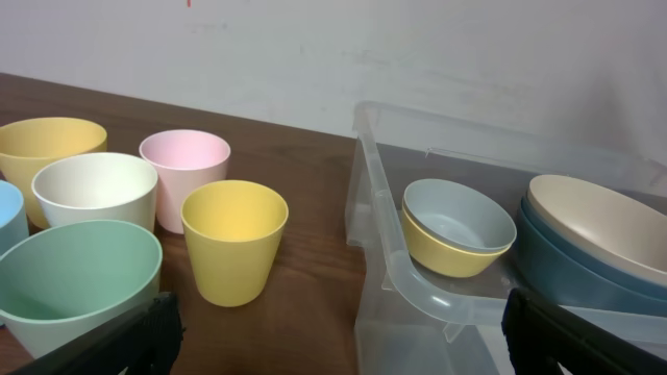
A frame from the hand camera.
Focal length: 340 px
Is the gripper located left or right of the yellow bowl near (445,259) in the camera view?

left

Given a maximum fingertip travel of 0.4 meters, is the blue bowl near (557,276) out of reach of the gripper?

nope

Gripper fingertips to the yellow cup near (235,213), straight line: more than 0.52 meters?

nope

